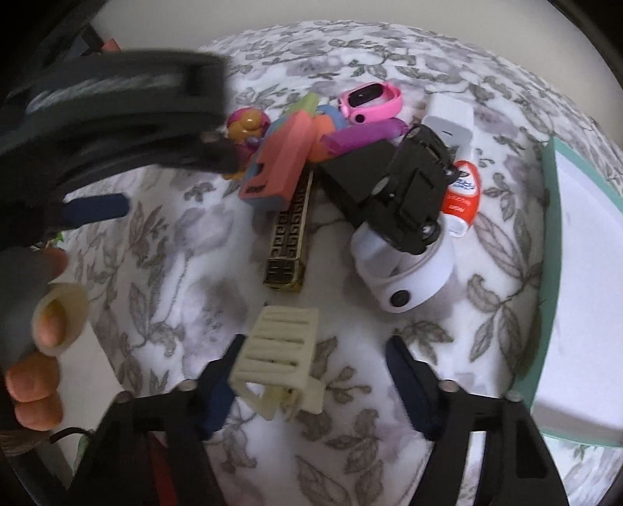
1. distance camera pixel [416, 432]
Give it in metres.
0.106
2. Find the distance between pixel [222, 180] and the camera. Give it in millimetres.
185
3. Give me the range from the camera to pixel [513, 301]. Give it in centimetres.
11.4
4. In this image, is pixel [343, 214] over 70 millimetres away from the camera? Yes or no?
Yes
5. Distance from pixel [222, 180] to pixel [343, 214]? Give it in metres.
0.112
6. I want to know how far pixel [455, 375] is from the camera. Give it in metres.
0.111
